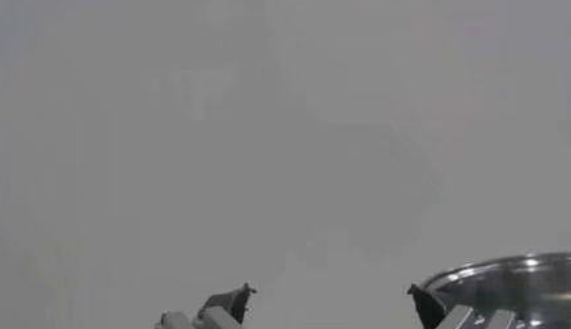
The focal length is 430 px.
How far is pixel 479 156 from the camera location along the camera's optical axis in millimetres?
631

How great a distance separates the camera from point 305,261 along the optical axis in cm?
61.7

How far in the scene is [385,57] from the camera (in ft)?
2.018

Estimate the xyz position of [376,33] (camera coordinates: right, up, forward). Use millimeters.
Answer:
(129, 183, 613)

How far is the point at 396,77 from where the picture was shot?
2.026ft

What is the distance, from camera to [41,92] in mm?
585

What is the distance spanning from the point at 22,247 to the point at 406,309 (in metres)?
0.549

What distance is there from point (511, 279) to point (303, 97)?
13.75 inches

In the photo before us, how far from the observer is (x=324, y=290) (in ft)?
2.035

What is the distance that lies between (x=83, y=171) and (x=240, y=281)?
0.853 ft

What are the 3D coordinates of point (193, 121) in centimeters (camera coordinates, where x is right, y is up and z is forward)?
(-12.4, 5.8, 59.9)

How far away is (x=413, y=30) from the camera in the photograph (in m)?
0.616

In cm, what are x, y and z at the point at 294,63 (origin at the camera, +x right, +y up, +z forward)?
(1.3, 13.8, 60.6)

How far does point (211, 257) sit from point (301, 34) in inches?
13.13

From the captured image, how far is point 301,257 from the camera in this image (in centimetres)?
61.6

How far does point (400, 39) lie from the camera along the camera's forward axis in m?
0.616

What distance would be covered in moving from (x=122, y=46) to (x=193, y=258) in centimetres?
29.9

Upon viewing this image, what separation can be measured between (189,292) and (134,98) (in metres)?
0.276
